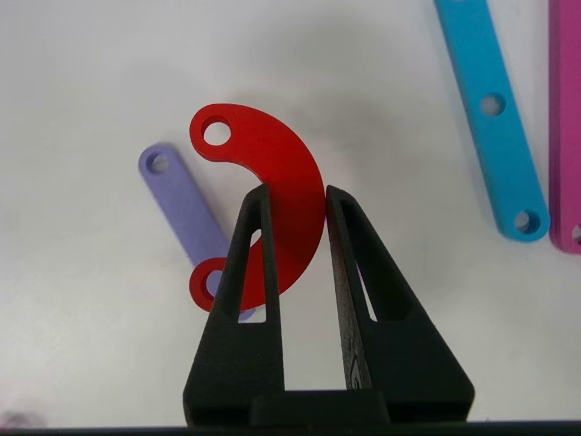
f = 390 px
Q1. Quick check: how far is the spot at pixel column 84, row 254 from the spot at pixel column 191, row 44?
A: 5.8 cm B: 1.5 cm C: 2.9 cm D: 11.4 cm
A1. D

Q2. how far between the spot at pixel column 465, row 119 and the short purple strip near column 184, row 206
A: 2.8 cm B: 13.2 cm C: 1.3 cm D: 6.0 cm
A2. B

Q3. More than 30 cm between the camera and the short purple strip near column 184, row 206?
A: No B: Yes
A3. A

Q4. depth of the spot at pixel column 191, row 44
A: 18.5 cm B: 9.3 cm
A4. A

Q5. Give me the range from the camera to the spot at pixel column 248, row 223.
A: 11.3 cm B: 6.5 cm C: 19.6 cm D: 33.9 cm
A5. A

